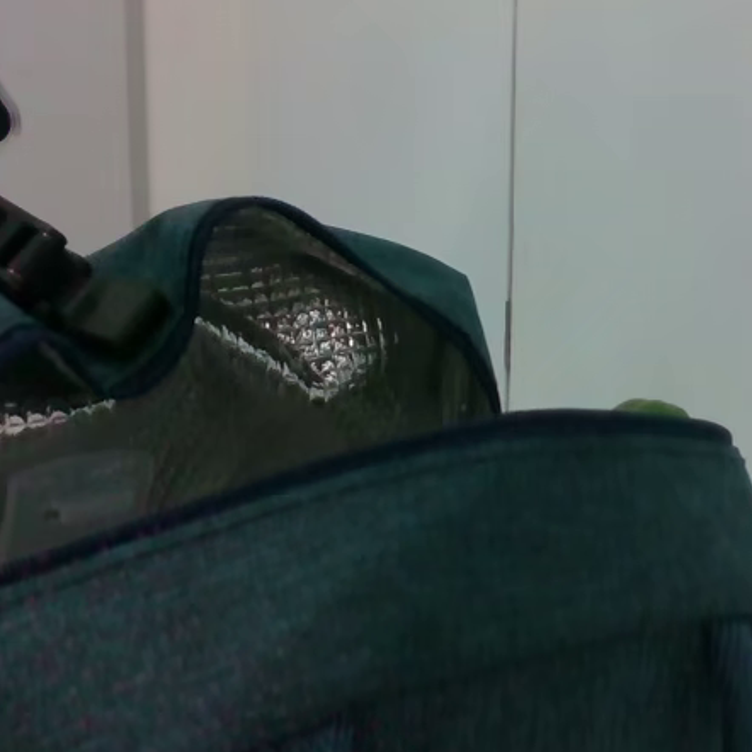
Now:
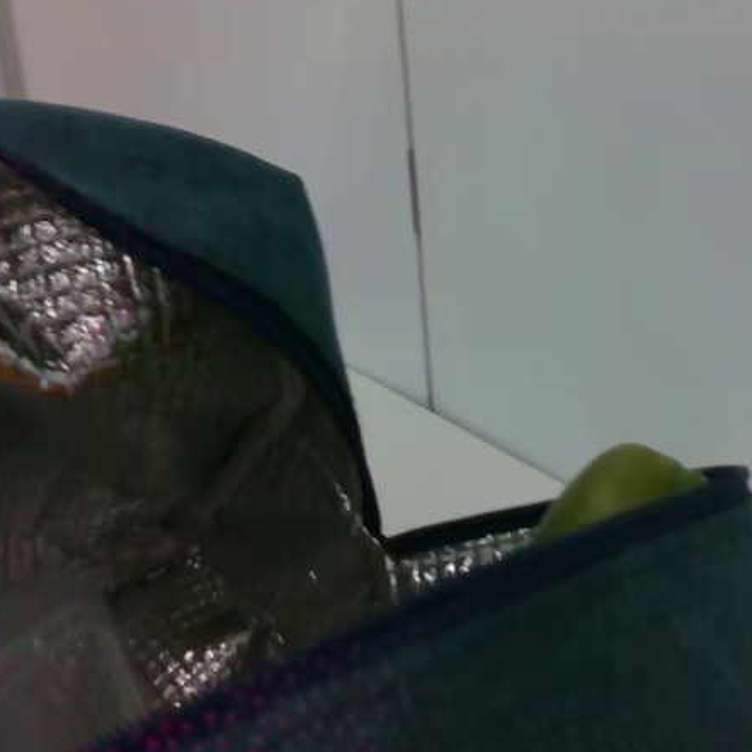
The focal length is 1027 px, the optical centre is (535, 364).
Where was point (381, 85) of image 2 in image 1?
[487, 248]
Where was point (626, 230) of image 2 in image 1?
[683, 366]
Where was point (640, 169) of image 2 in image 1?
[696, 318]
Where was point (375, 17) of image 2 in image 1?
[487, 195]
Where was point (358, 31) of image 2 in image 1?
[471, 205]
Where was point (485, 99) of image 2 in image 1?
[573, 261]
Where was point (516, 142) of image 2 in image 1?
[596, 294]
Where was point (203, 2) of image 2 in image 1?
[339, 178]
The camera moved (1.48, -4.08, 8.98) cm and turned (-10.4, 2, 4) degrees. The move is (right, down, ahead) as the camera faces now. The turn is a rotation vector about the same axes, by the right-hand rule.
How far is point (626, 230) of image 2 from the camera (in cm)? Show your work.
In image 1: (683, 366)
Lens distortion: small
Corrected for the turn = (683, 366) rotated by (10.4, -2, -4) degrees = (642, 169)
Shift in y = 169 - 230 = -61 px
Pixels from centre = 169 - 364 = -195 px
Depth = (focal length * move down - pixels from centre * move ahead) / shift = (1027 * (-4.08) - (-195) * 8.98) / (-61) = (-4190.16 - (-1751.1)) / (-61) = -2439.06 / (-61) = 40.0 cm
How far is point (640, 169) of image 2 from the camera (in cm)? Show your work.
In image 1: (696, 318)
Lens distortion: small
Corrected for the turn = (696, 318) rotated by (10.4, -2, -4) degrees = (653, 118)
Shift in y = 118 - 169 = -51 px
Pixels from centre = 118 - 364 = -246 px
Depth = (focal length * move down - pixels from centre * move ahead) / shift = (1027 * (-4.08) - (-246) * 8.98) / (-51) = (-4190.16 - (-2209.08)) / (-51) = -1981.08 / (-51) = 38.8 cm
